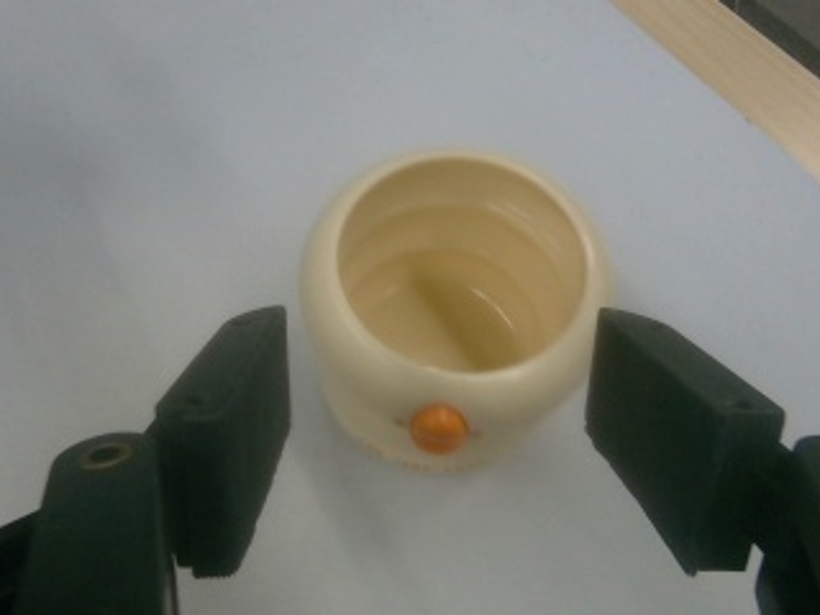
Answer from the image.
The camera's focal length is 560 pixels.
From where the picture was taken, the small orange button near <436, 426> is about 6 in away.
